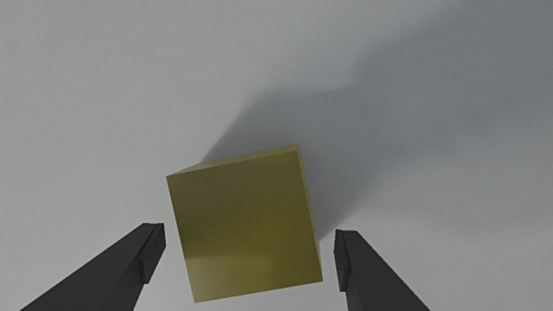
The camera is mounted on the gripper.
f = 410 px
Question: Work out which of the point at (47, 107) and the block at (246, 224) is closer to the camera.
Answer: the block at (246, 224)

Question: Estimate depth: the point at (366, 42). I need it in cm. A rough figure will do.
Answer: 15 centimeters

Question: How far does the point at (47, 107) sit from the block at (246, 224) (cm)? A rough figure will do.
Answer: 10 centimeters

Question: Find out if the point at (12, 305) is farther than 36 centimeters from the camera
Answer: no

Question: How far away from the viewer does the point at (526, 136) sit (cm)? A rough figure will do.
Answer: 15 centimeters

